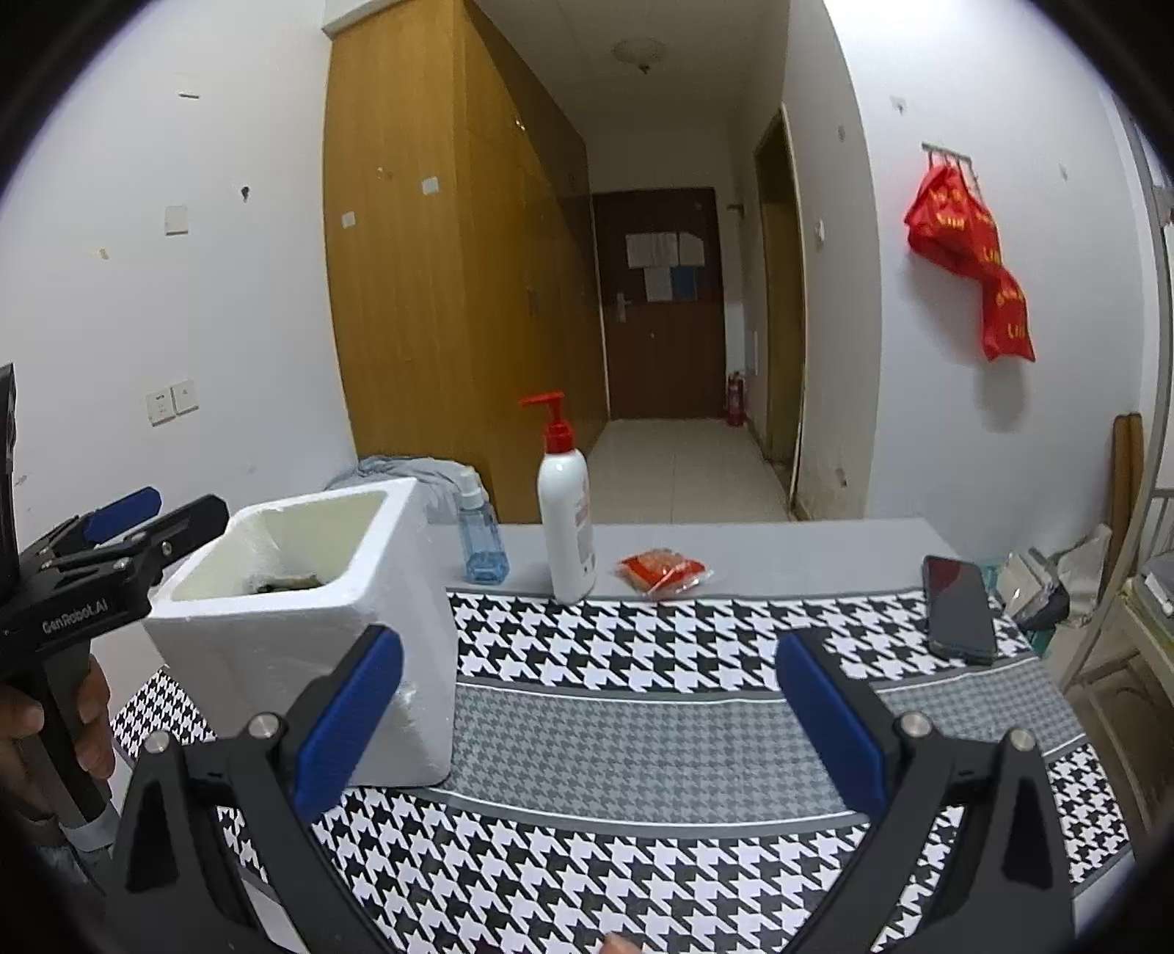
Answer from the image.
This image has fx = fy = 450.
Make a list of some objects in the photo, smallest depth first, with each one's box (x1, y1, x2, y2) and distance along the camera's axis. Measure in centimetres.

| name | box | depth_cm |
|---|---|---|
| white foam box | [145, 478, 458, 787] | 18.1 |
| black smartphone | [922, 556, 996, 665] | 30.3 |
| white pump bottle | [521, 393, 597, 605] | 39.4 |
| red snack packet | [617, 549, 710, 597] | 43.8 |
| clear blue spray bottle | [457, 467, 509, 584] | 47.9 |
| wooden wardrobe | [324, 0, 607, 522] | 124.2 |
| grey cloth | [327, 456, 467, 525] | 145.2 |
| brown door | [594, 189, 726, 419] | 333.9 |
| red fire extinguisher | [726, 372, 745, 427] | 356.9 |

